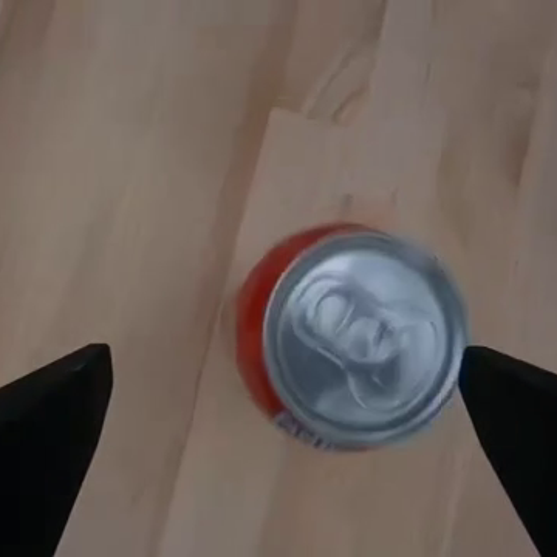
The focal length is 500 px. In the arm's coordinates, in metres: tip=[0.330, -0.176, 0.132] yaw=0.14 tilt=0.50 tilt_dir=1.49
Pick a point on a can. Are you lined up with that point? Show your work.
Can: at (355, 344)
Where the gripper would land: (278, 368)
Error right in the image ≈ 0.019 m
Error up in the image ≈ 0.005 m
Image right, in the arm's axes = (cos(yaw), sin(yaw)) = (cos(0.14), sin(0.14)) = (0.990, 0.140)
Image up, in the arm's axes = (-sin(yaw), cos(yaw)) = (-0.140, 0.990)
Move = error right × image right + error up × image up = 0.019 × (0.990, 0.140) + 0.005 × (-0.140, 0.990) = (0.018, 0.008) m
Goal = tip + move = (0.330, -0.176) + (0.018, 0.008) = (0.348, -0.168) m
Length of the move = √(0.018² + 0.008²) = 0.01970 m
Lined up (within 0.02 m)? 0.01970 < 0.02, so yes
